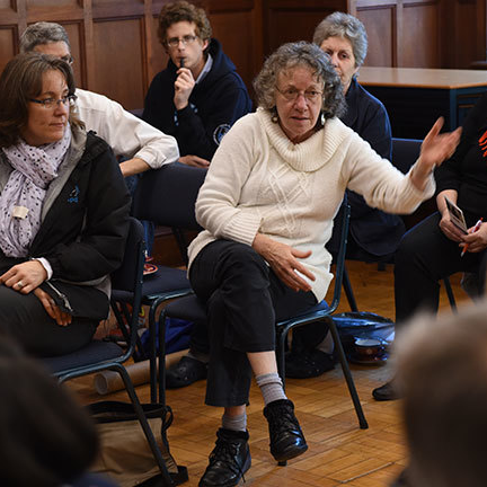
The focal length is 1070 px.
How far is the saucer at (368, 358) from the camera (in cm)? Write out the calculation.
Opposite edges: (347, 357), (388, 357)
Physical span ~ 16.2 cm
Span in the image = 388 - 347 = 41 px
Depth = focal length * physical span / span in the image = 1070 * 16.2 / 41 = 422.8 cm
